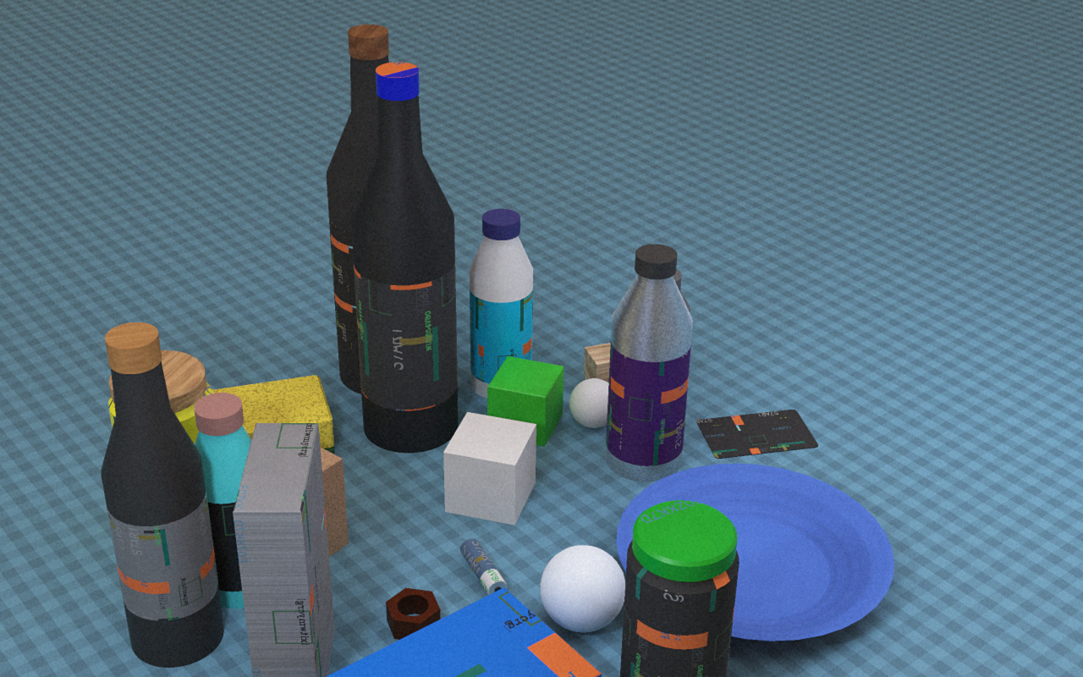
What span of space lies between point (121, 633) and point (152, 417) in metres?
0.189

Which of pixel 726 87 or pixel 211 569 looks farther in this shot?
pixel 726 87

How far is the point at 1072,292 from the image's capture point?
4.502 ft

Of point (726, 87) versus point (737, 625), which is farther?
point (726, 87)

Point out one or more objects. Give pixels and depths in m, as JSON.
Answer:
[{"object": "bottle", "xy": [649, 371], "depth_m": 1.056}, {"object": "card", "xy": [756, 433], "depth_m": 1.164}]

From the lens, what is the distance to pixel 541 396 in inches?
44.14

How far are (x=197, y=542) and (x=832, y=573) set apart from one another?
1.421ft

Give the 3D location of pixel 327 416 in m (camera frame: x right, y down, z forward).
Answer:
(-0.165, 0.060, 1.115)

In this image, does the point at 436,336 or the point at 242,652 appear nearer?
the point at 242,652

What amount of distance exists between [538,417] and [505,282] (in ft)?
0.361

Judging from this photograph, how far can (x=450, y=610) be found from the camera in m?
0.981

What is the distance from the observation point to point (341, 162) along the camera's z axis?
3.649ft

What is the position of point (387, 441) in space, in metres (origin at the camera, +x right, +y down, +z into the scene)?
(-0.121, 0.080, 1.134)

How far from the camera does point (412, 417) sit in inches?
44.03

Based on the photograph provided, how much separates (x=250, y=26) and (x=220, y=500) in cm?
118.3

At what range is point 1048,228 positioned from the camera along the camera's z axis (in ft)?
4.880

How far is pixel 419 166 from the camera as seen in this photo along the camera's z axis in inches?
40.86

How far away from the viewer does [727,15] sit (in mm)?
2042
